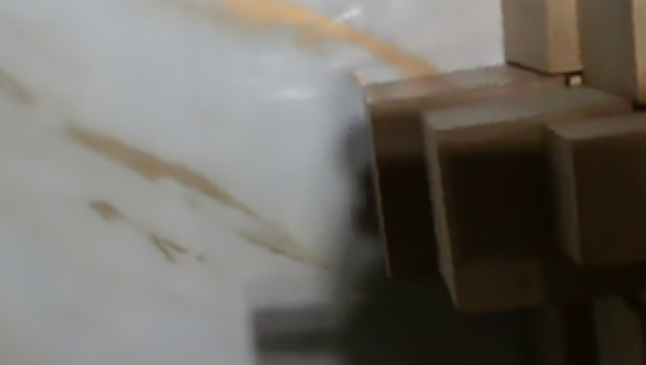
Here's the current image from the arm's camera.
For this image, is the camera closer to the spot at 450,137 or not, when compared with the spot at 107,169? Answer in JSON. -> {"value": true}
